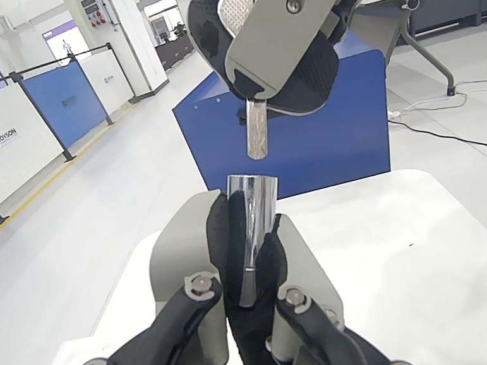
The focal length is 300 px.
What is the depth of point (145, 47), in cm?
555.1
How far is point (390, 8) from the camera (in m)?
2.043
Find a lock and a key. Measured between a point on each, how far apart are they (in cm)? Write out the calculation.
Lock: at (249, 194), depth ≈ 11.5 cm
Key: at (256, 131), depth ≈ 11.7 cm
Gap across the image ≈ 2.5 cm
Depth gap = 11.7 - 11.5 = 0.2 cm
Distance = √(gap across the image² + depth gap²) = √(2.5² + 0.2²) = 2.5 cm
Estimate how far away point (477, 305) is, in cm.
32.4
